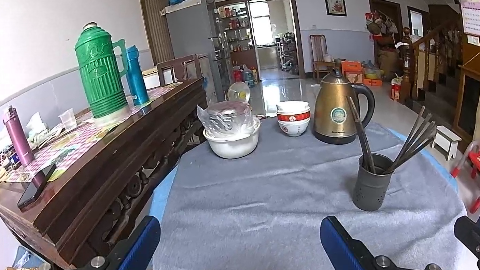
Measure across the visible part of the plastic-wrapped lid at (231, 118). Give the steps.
Real size ≈ 15.4 cm
Endpoints: (202, 124), (253, 115)
Size in the image = √((253 − 202)² + (124 − 115)²) = 52 px
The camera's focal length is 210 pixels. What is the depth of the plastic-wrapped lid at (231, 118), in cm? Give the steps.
Depth = focal length × real size ÷ size in the image = 210 × 15.4 ÷ 52 = 62.2 cm
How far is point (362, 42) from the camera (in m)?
3.681
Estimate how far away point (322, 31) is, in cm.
376.8
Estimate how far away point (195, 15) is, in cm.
244.0
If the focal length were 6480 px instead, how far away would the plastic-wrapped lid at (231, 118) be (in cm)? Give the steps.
Depth = focal length × real size ÷ size in the image = 6480 × 15.4 ÷ 52 = 1919.1 cm
